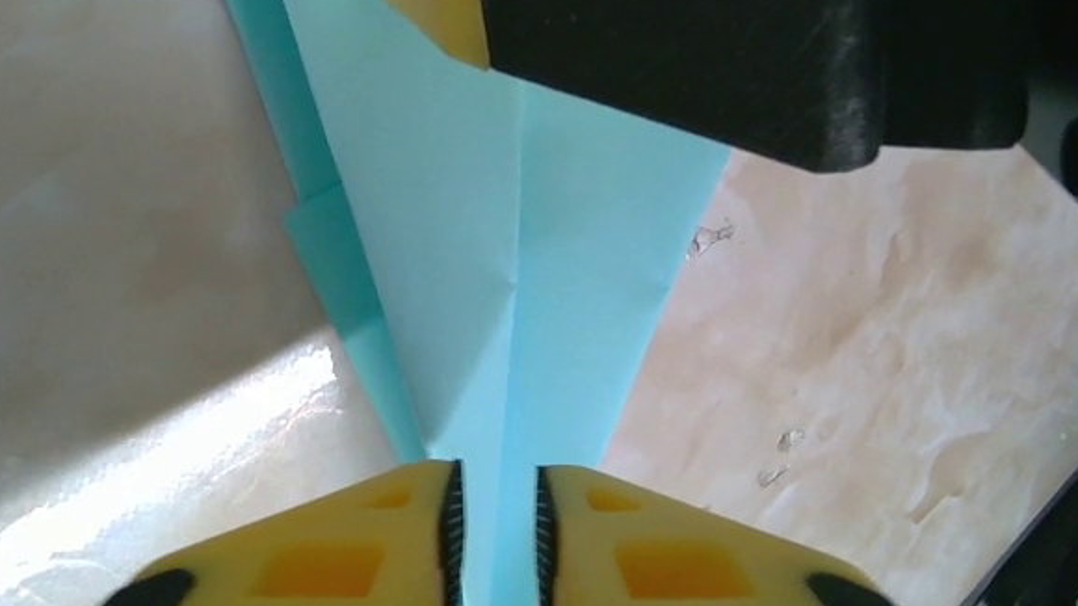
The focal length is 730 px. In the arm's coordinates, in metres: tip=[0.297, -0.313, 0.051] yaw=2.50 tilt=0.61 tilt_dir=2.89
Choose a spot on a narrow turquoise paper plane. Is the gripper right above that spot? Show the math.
Narrow turquoise paper plane: at (493, 225)
Going straight down, the gripper lands at: (384, 392)
Error right in the picture ≈ 0.019 m
Error up in the picture ≈ 0.028 m
Picture right, in the arm's axes = (cos(yaw), sin(yaw)) = (cos(2.50), sin(2.50)) = (-0.801, 0.598)
Picture up, in the arm's axes = (-sin(yaw), cos(yaw)) = (-0.598, -0.801)
Move = error right × picture right + error up × picture up = 0.019 × (-0.801, 0.598) + 0.028 × (-0.598, -0.801) = (-0.032, -0.011) m
Target = tip + move = (0.297, -0.313) + (-0.032, -0.011) = (0.265, -0.324) m
Distance to move = √((-0.032)² + (-0.011)²) = 0.034 m
Lined up (within 0.02 m)? 0.034 ≥ 0.02, so no
